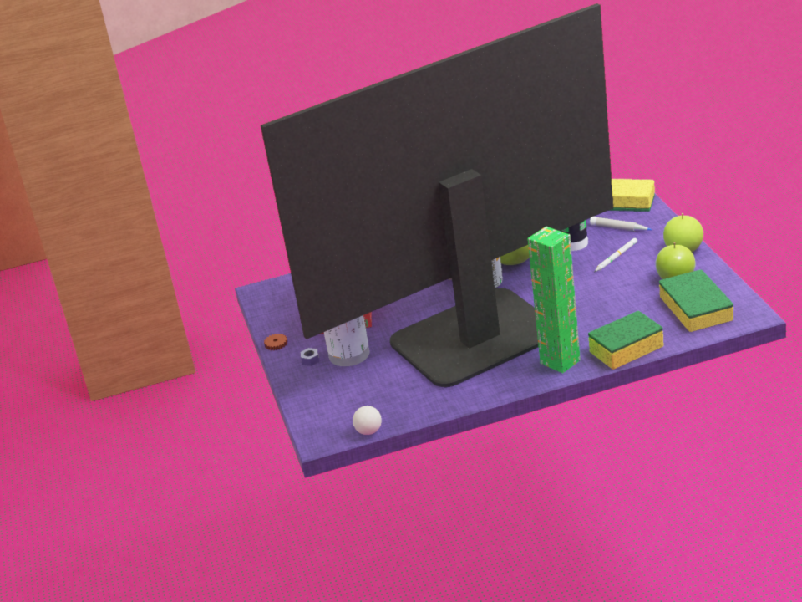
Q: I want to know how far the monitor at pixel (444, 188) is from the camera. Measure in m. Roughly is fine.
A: 2.0 metres
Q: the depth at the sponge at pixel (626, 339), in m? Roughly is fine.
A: 2.0 metres
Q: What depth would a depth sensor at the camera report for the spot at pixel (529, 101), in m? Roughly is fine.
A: 2.0 metres
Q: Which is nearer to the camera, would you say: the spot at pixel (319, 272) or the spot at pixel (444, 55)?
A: the spot at pixel (319, 272)
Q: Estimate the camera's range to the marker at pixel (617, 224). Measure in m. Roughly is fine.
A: 2.4 metres
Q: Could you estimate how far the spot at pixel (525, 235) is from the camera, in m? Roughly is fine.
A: 2.1 metres
